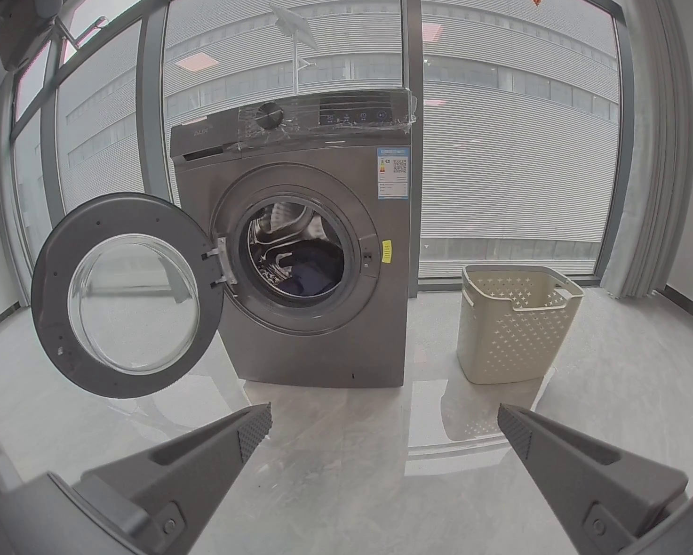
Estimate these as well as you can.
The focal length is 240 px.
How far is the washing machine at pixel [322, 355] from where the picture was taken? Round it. 72 cm
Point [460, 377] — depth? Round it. 75 cm
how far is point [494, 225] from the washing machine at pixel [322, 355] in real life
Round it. 116 cm
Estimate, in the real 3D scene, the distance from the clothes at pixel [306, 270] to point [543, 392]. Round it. 89 cm
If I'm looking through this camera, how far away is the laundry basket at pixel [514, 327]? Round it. 59 cm
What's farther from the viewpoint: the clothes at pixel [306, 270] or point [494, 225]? point [494, 225]
